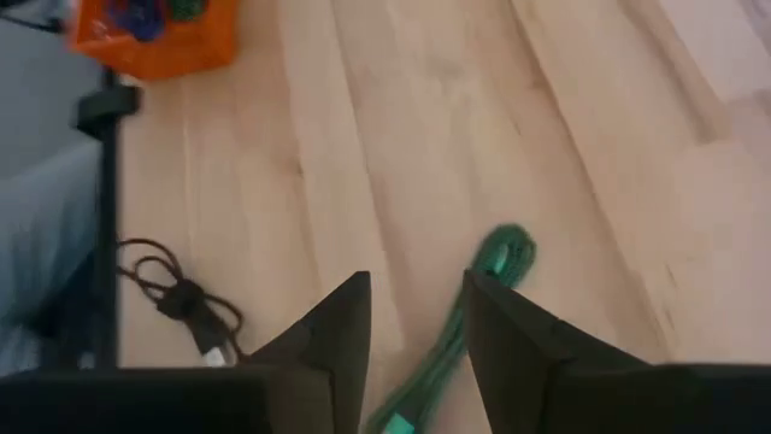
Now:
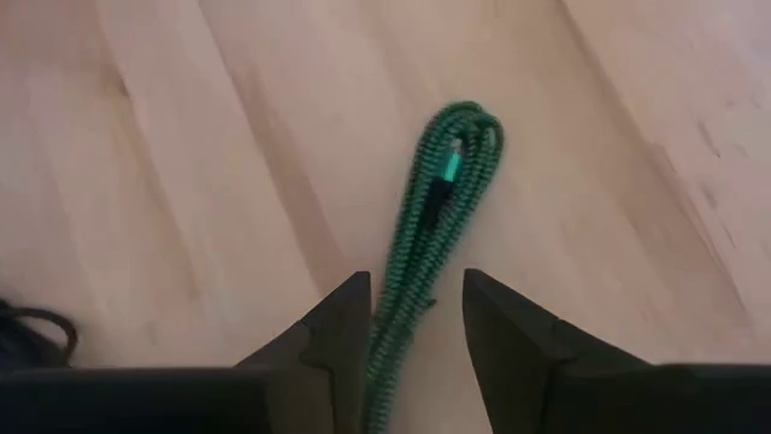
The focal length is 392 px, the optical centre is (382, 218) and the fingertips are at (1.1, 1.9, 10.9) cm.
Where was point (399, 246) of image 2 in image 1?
[456, 314]
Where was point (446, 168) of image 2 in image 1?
[496, 263]
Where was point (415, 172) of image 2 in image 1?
[476, 265]
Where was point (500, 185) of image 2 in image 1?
[529, 282]
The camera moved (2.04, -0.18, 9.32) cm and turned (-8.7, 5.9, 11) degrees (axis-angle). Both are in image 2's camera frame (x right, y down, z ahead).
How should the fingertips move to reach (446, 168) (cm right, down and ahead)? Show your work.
Match in image 1: (496, 263)
Lens distortion: small
Without the rotation = (496, 263) rotated by (8.7, -5.9, -11) degrees = (454, 185)
Parallax in y = 185 - 168 = 17 px
Pixels from centre = 185 - 218 = -33 px
Depth = (focal length × move down - pixels from centre × move ahead) / parallax = (392 × (-0.18) - (-33) × 9.32) / 17 = (-70.56 - (-307.56)) / 17 = 237 / 17 = 13.9 cm
Right of the camera = (x - centre x) × depth / focal length = (446 - 382) × 13.9 / 392 = 2.3 cm
Down from the camera = (y - centre y) × depth / focal length = (168 - 218) × 13.9 / 392 = -1.8 cm
Offset = (right, down, depth) - fingertips = (2.3, -1.8, 13.9) - (1.1, 1.9, 10.9) = (1.2, -3.7, 3.0) cm
Between the fingers? no
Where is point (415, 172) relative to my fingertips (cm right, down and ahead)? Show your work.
Match in image 1: (476, 265)
Lens distortion: small
Without the rotation = (476, 265) rotated by (8.7, -5.9, -11) degrees = (436, 191)
Parallax in x = 436 - 415 = 21 px
Pixels from centre = 436 - 382 = 54 px
Depth = (focal length × move right - pixels from centre × move ahead) / parallax = (392 × 2.04 - 54 × 9.32) / 21 = (799.68 - 503.28) / 21 = 296.4 / 21 = 14.1 cm
Right of the camera = (x - centre x) × depth / focal length = (415 - 382) × 14.1 / 392 = 1.2 cm
Down from the camera = (y - centre y) × depth / focal length = (172 - 218) × 14.1 / 392 = -1.7 cm
Offset = (right, down, depth) - fingertips = (1.2, -1.7, 14.1) - (1.1, 1.9, 10.9) = (0.1, -3.6, 3.2) cm
Between the fingers? no
